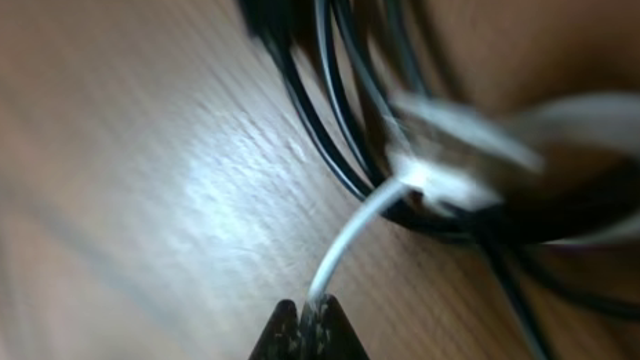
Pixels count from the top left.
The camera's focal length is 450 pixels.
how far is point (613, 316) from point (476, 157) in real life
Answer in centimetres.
Around 5.2 cm.
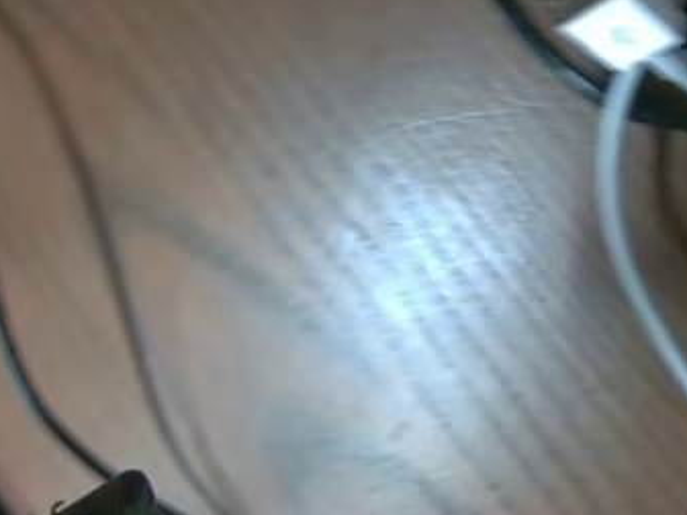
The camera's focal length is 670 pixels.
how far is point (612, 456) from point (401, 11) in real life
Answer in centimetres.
Around 11.3 cm.
